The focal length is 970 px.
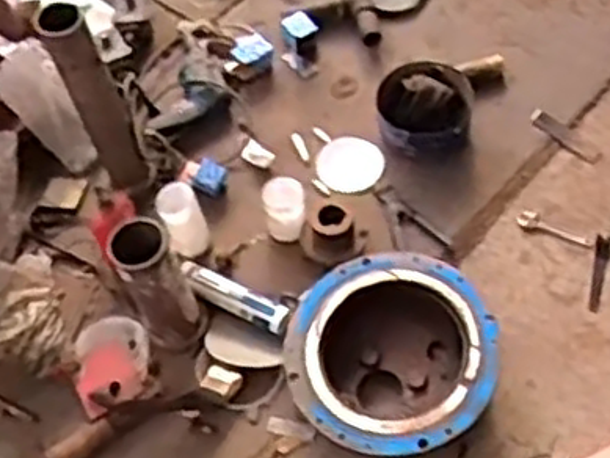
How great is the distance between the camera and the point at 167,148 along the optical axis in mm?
2177

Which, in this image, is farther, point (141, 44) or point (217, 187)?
point (141, 44)

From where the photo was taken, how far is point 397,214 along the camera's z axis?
1.99m

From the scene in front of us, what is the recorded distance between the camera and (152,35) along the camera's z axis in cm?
246.7

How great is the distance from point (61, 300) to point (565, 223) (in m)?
1.02

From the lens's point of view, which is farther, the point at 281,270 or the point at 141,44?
the point at 141,44

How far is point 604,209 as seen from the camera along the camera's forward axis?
6.539 ft

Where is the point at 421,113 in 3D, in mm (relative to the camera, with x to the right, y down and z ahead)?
(255, -253, 2105)

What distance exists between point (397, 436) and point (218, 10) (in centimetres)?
132.8

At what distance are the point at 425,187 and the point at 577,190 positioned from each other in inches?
13.00

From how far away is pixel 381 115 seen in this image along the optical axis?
2.13 m

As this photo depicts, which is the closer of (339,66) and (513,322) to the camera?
(513,322)

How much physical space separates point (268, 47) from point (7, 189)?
2.472 feet

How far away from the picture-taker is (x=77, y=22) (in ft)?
5.79

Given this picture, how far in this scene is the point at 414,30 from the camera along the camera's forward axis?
2.37 meters

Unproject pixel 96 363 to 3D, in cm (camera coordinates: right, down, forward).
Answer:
(-37.5, 24.3, 184.0)

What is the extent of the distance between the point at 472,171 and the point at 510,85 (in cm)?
29.6

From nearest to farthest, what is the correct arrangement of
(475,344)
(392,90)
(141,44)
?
(475,344) < (392,90) < (141,44)

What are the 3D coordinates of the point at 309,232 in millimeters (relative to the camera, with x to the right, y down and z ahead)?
(12, 7, 1892)

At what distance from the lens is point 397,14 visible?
243.2cm

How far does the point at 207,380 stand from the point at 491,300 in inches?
22.02

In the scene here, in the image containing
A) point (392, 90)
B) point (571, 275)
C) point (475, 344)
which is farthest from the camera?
point (392, 90)

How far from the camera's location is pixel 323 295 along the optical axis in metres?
1.76
